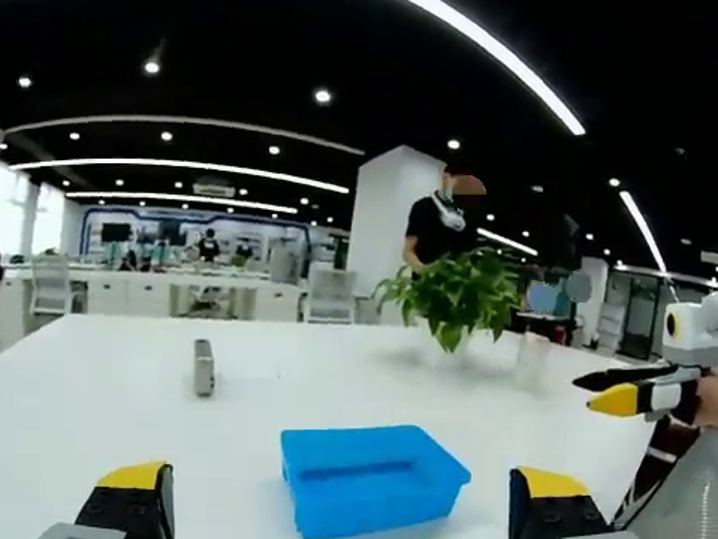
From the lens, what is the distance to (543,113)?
2401 millimetres

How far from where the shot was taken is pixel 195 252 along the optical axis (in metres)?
4.81

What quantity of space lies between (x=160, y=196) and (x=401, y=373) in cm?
557.4

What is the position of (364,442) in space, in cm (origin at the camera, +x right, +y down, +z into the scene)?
(0.7, 19.1, 31.4)

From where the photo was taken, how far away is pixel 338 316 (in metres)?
3.07

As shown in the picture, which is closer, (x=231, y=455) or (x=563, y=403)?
(x=231, y=455)

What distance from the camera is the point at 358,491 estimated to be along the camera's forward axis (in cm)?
26.6

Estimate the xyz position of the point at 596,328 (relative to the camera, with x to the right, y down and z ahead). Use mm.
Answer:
(4184, 846, 4350)

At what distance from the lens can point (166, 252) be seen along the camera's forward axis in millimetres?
4714

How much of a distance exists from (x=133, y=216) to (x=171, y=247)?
41.01 inches

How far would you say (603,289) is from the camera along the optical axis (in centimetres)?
434.7

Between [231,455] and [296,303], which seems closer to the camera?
[231,455]

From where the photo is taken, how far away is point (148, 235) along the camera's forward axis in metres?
4.66

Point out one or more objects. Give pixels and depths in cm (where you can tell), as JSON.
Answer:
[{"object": "blue container", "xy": [371, 478], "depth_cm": 29.2}, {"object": "white table", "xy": [74, 422]}]

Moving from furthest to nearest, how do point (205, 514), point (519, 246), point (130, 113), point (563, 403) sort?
point (519, 246) > point (130, 113) > point (563, 403) > point (205, 514)

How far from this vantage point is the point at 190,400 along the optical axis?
1.350 ft

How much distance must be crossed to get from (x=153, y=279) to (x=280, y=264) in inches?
62.05

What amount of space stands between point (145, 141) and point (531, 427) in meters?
5.12
